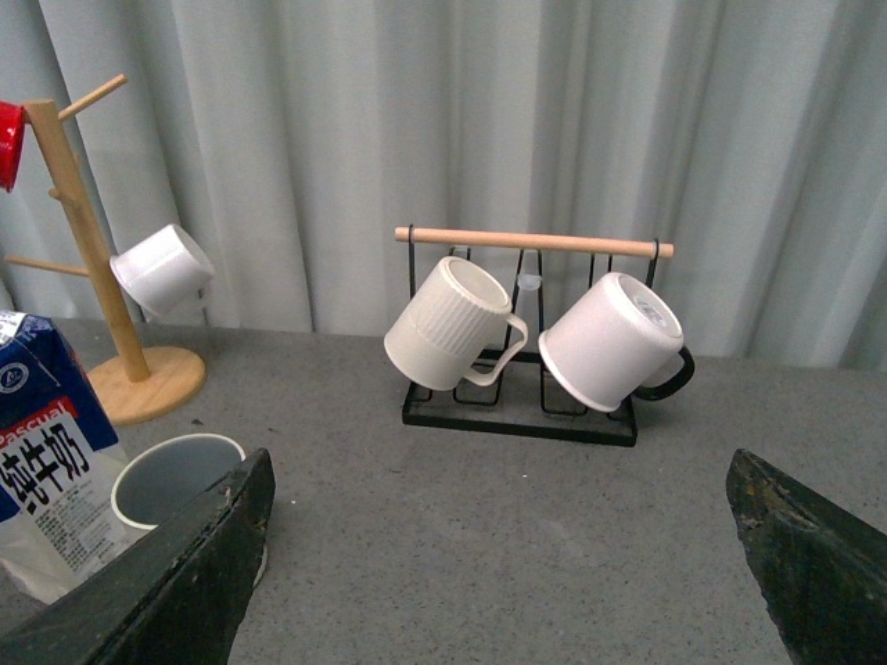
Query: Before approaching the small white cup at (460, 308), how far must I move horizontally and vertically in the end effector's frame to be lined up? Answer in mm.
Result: right by 4; down by 136
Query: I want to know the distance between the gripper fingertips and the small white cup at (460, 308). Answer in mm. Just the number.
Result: 358
